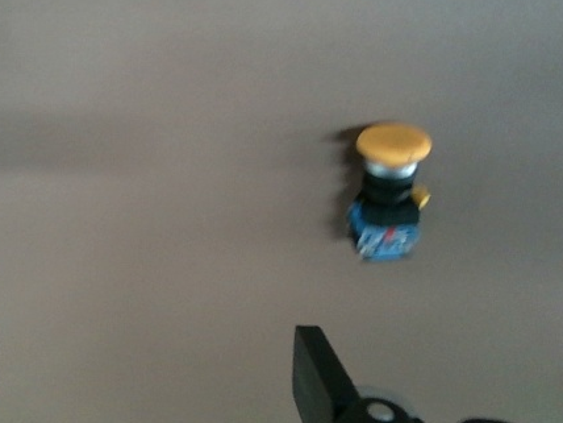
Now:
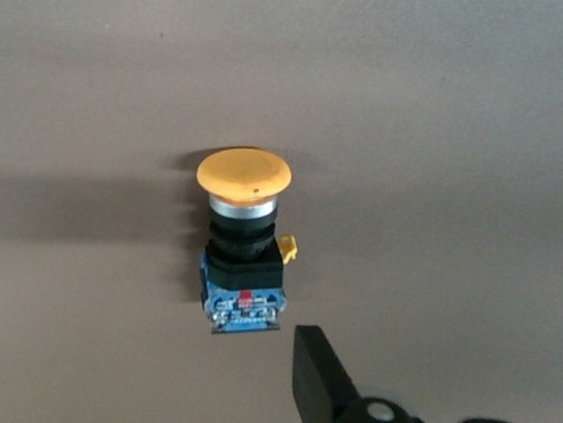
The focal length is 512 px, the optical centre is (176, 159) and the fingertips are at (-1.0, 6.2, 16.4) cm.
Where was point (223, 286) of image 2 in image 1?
[376, 224]
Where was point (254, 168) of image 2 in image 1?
[403, 139]
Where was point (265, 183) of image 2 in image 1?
[411, 151]
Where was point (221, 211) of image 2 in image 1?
[374, 172]
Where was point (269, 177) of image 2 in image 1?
[414, 146]
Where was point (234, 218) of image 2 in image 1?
[385, 178]
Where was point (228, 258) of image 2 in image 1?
[379, 205]
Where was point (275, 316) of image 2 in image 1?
[409, 250]
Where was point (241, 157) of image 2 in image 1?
[392, 131]
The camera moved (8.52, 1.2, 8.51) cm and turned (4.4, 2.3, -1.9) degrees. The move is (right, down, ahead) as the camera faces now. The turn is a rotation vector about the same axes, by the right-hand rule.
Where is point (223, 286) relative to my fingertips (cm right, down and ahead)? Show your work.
Match in image 1: (376, 224)
Lens distortion: small
Corrected for the turn = (376, 224) rotated by (-4.4, -2.3, 1.9) degrees = (352, 269)
Shift in x = 352 - 223 = 129 px
Pixels from centre = 352 - 176 = 176 px
Depth = (focal length * move right - pixels from centre * move ahead) / shift = (512 * 8.52 - 176 * 8.51) / 129 = (4362.24 - 1497.76) / 129 = 2864.48 / 129 = 22.2 cm
Right of the camera = (x - centre x) * depth / focal length = (223 - 176) * 22.2 / 512 = 2.0 cm
Down from the camera = (y - centre y) * depth / focal length = (286 - 159) * 22.2 / 512 = 5.5 cm
Offset = (right, down, depth) - fingertips = (2.0, 5.5, 22.2) - (-1.0, 6.2, 16.4) = (3.0, -0.7, 5.8) cm
Is that point where the fingertips would close? no
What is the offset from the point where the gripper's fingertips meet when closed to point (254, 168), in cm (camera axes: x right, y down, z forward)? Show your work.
Match in image 1: (403, 139)
Lens distortion: small
Corrected for the turn = (403, 139) rotated by (-4.4, -2.3, 1.9) degrees = (379, 185)
Shift in x = 379 - 254 = 125 px
Pixels from centre = 379 - 176 = 203 px
Depth = (focal length * move right - pixels from centre * move ahead) / shift = (512 * 8.52 - 203 * 8.51) / 125 = (4362.24 - 1727.53) / 125 = 2634.71 / 125 = 21.1 cm
Right of the camera = (x - centre x) * depth / focal length = (254 - 176) * 21.1 / 512 = 3.2 cm
Down from the camera = (y - centre y) * depth / focal length = (168 - 159) * 21.1 / 512 = 0.4 cm
Offset = (right, down, depth) - fingertips = (3.2, 0.4, 21.1) - (-1.0, 6.2, 16.4) = (4.2, -5.8, 4.7) cm
Is that point where the fingertips would close? no
